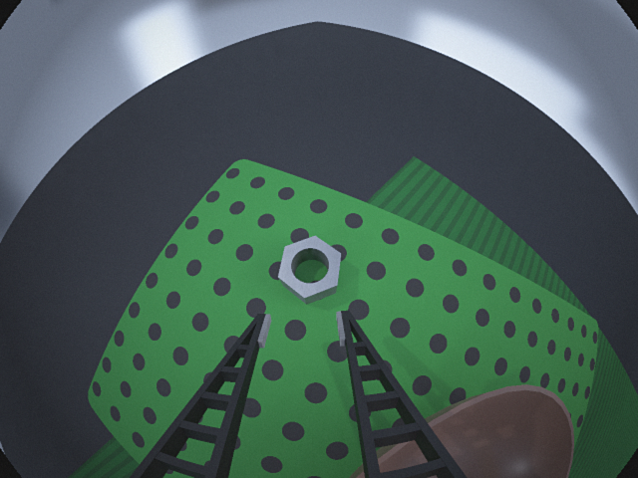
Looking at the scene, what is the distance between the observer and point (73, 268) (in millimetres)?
1099

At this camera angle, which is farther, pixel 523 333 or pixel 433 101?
pixel 433 101

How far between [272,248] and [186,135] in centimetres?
203.1

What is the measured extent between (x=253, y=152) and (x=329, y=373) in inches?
61.96

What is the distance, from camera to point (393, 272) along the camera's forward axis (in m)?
0.17

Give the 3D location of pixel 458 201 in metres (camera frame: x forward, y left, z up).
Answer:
(0.203, -0.136, 0.036)

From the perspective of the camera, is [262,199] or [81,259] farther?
[81,259]

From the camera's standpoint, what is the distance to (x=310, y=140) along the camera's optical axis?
1.53 metres

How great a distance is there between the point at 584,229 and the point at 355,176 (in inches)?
86.51

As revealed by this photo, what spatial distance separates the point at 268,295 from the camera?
16.6 cm

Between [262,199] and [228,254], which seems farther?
[262,199]

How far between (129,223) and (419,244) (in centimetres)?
175.5

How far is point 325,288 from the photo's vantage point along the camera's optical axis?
0.15 metres

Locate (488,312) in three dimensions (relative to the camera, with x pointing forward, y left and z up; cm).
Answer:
(15.1, -13.7, -5.9)

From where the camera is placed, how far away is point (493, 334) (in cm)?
14.2

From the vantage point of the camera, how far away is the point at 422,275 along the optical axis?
0.17 m

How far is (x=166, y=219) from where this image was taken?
4.126 feet
